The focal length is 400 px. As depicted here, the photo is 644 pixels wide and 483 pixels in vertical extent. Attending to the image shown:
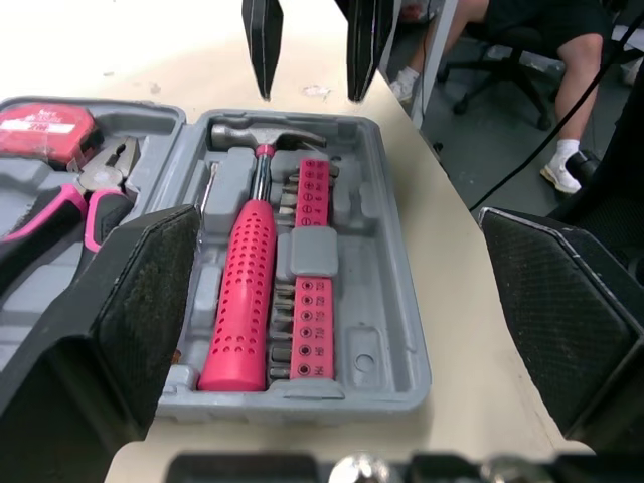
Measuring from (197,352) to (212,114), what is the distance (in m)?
0.153

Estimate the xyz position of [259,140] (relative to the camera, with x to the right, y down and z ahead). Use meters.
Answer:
(-0.037, -0.060, 0.233)

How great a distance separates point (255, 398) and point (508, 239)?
94 millimetres

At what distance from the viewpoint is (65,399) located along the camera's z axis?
0.055 m

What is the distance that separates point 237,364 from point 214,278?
1.83 inches

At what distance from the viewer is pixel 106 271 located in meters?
0.063

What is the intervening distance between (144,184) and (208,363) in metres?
0.106

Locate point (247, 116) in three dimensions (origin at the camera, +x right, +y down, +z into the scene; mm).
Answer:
(-46, -78, 243)

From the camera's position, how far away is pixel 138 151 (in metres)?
0.229

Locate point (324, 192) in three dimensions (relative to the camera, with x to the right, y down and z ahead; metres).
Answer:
(0.001, -0.026, 0.208)

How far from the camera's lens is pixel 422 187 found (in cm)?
27.2

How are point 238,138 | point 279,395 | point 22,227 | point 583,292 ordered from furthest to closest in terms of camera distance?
point 238,138 > point 22,227 > point 279,395 > point 583,292

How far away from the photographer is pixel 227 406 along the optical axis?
13.0 centimetres

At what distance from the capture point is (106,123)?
0.236 m

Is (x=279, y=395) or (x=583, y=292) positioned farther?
(x=279, y=395)

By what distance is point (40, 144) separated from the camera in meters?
0.207

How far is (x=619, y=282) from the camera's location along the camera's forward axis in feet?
0.202

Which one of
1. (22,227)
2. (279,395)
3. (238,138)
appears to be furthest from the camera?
(238,138)

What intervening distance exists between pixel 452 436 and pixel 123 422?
12.7 cm

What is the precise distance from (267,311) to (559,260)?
0.117 metres

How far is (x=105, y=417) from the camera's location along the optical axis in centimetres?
6.1

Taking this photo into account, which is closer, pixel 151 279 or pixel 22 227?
pixel 151 279
